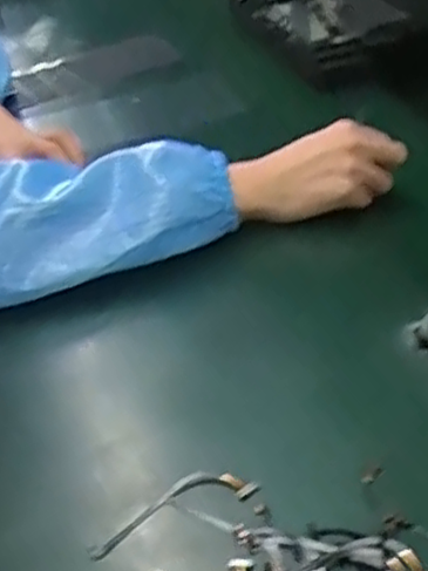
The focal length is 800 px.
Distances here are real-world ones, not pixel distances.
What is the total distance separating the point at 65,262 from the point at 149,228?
0.06m

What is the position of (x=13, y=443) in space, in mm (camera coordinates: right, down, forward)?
(-119, 93, 466)

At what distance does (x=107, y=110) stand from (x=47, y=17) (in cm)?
35.2

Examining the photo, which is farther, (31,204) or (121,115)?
(121,115)

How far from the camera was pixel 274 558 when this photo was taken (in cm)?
36.7

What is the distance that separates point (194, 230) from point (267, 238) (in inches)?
2.26

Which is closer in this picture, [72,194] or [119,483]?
[119,483]

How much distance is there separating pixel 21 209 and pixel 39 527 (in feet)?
0.78

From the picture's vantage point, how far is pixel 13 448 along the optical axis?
0.46m

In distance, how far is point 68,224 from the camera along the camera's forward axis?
554 mm

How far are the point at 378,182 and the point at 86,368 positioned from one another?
0.865ft

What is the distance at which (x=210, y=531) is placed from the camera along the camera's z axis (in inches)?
15.05

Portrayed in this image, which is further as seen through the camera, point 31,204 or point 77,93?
point 77,93

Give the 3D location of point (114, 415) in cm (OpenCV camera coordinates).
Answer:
(-5.8, 7.5, 45.8)

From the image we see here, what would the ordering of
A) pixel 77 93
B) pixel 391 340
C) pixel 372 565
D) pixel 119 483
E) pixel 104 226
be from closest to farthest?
pixel 372 565 → pixel 119 483 → pixel 391 340 → pixel 104 226 → pixel 77 93

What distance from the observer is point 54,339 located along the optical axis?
1.768 ft

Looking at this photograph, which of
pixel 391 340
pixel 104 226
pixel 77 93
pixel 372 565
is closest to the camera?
pixel 372 565

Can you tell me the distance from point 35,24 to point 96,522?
93.0 cm

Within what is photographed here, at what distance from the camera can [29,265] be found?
0.54m

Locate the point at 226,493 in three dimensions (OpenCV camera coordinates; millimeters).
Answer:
(7, 106, 403)

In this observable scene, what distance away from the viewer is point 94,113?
88.7 centimetres

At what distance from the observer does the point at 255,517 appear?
38.7 cm

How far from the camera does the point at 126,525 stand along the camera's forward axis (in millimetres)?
388
